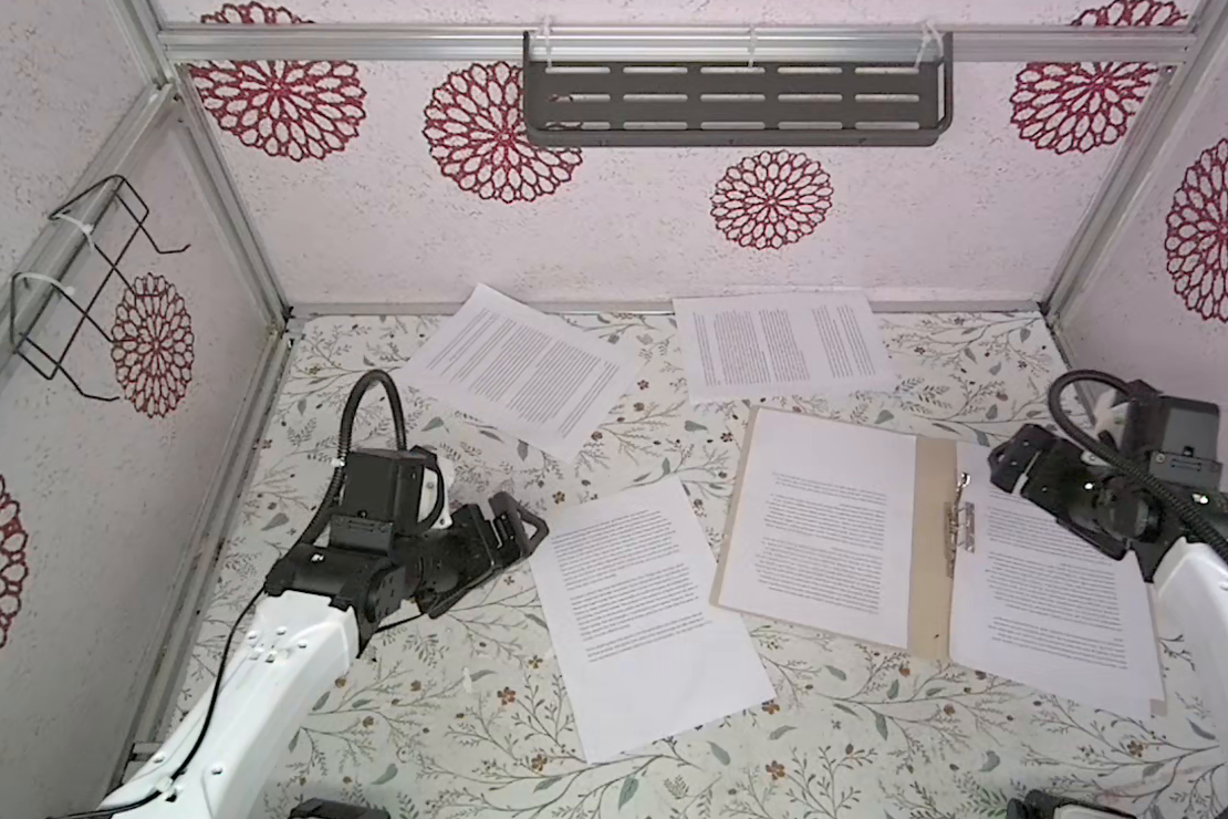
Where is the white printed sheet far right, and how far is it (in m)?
(732, 345), 1.191 m
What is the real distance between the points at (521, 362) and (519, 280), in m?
0.15
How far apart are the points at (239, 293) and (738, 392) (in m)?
0.73
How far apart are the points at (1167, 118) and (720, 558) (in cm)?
76.9
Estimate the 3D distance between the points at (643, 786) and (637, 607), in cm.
18.9
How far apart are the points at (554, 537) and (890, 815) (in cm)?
46.0
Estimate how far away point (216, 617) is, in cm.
93.4
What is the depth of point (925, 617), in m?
0.92
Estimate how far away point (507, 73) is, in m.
0.99
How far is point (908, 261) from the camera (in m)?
1.22
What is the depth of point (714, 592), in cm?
94.6
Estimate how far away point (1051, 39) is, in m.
0.95
